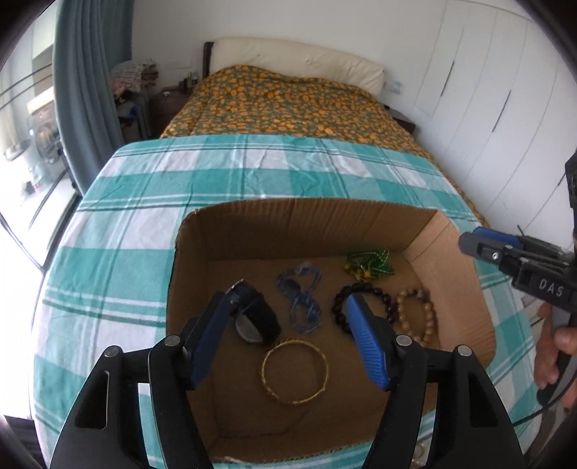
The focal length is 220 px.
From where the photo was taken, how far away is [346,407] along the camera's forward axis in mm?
163

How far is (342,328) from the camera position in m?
0.217

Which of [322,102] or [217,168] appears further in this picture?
[322,102]

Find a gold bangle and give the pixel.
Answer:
(294,372)

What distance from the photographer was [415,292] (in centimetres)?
24.4

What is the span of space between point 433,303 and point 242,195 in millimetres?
312

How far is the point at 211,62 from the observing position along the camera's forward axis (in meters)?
1.424

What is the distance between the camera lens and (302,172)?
0.385m

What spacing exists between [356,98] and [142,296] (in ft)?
6.886

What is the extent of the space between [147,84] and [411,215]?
2230 millimetres

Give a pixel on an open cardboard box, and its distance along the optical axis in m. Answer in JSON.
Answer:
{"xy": [310, 223], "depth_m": 0.218}

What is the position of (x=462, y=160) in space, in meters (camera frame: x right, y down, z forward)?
(1.680, -0.754, 1.532)

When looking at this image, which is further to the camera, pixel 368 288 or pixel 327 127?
pixel 327 127

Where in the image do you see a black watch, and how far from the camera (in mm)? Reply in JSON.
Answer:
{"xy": [252, 318], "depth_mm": 156}

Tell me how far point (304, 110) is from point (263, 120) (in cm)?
39.5

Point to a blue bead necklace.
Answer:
(301,299)

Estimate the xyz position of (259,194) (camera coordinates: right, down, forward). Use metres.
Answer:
(-0.040, -0.067, 0.334)

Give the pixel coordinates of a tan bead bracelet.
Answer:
[418, 310]

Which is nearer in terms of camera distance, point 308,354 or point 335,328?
point 308,354

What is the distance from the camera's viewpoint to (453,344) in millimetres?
191

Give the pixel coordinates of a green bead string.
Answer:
[367, 265]

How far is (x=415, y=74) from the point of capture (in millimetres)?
1700

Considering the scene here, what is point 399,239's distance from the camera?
0.269 metres
